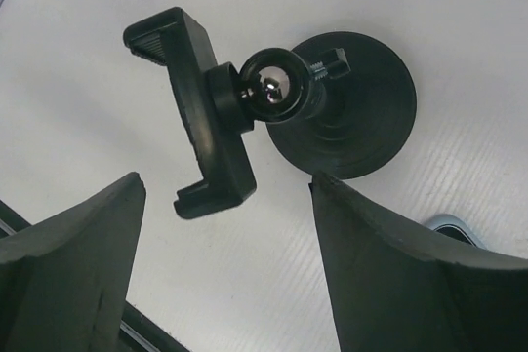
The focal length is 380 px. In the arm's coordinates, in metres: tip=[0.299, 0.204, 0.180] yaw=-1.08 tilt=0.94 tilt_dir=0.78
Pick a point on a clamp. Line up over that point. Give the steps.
Clamp: at (201, 115)
Spot straight below the gripper: (228, 179)
Offset right in the image ≈ -0.001 m
Offset up in the image ≈ 0.024 m
Image right, in the arm's axes = (cos(yaw), sin(yaw)) = (cos(-1.08), sin(-1.08)) = (0.471, -0.882)
Image up, in the arm's axes = (-sin(yaw), cos(yaw)) = (0.882, 0.471)
Move = offset right × image right + offset up × image up = -0.001 × (0.471, -0.882) + 0.024 × (0.882, 0.471) = (0.021, 0.012) m
Goal = tip + move = (0.299, 0.204) + (0.021, 0.012) = (0.320, 0.216) m
Distance to move = √(0.021² + 0.012²) = 0.024 m
Already lined up (within 0.02 m)? 0.024 ≥ 0.02, so no
